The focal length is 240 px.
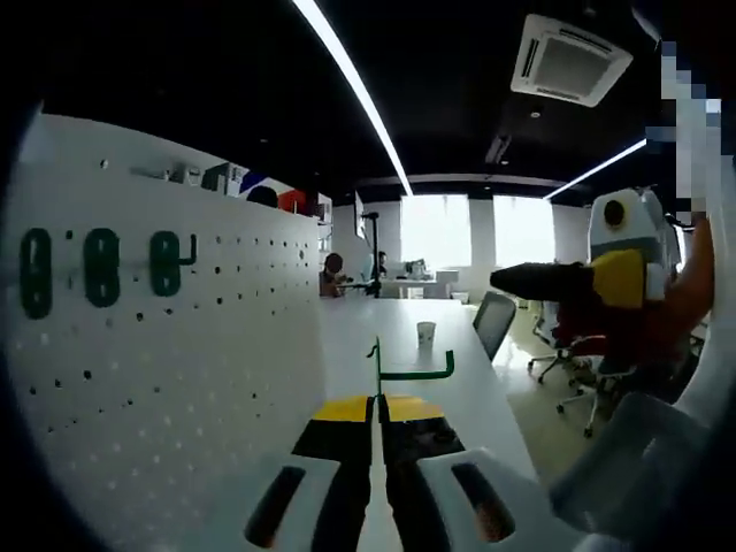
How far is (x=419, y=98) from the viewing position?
2.241m

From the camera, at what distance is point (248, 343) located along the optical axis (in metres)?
0.210

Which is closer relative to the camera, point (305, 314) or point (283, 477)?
point (283, 477)

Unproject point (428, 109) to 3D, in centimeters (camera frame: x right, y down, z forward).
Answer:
(71.4, -217.9, 248.0)

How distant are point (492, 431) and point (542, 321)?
2.010m

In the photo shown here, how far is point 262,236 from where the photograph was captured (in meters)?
0.230

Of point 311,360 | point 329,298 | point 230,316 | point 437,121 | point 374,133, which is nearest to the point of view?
point 230,316

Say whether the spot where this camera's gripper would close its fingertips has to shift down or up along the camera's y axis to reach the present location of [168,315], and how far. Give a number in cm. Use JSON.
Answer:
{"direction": "up", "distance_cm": 2.7}

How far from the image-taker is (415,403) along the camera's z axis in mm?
93

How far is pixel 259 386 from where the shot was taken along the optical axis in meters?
0.217

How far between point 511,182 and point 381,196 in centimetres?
301.7

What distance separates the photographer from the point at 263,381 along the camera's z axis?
22.6cm

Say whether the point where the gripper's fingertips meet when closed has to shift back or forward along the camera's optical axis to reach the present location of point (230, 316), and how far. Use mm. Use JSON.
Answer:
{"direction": "forward", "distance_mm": 63}

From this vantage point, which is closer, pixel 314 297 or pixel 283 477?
pixel 283 477

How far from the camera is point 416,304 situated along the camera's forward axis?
168.0 cm

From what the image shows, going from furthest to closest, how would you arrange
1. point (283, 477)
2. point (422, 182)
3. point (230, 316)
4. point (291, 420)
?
point (422, 182)
point (291, 420)
point (230, 316)
point (283, 477)

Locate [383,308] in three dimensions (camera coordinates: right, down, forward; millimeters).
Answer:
(73, 177, 1564)

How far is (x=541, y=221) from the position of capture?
15.343ft

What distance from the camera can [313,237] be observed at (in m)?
0.340

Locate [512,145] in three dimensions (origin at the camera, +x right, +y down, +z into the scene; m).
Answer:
(2.297, -2.226, 3.050)

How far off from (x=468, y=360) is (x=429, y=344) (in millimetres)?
176

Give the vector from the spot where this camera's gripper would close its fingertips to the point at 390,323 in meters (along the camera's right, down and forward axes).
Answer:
(0.092, 0.158, 1.060)

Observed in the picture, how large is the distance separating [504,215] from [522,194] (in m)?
0.764

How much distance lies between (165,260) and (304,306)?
0.209m

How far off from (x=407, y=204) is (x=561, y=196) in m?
4.020

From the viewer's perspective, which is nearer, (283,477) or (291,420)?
(283,477)

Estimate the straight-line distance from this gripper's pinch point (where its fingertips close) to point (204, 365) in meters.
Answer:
0.135
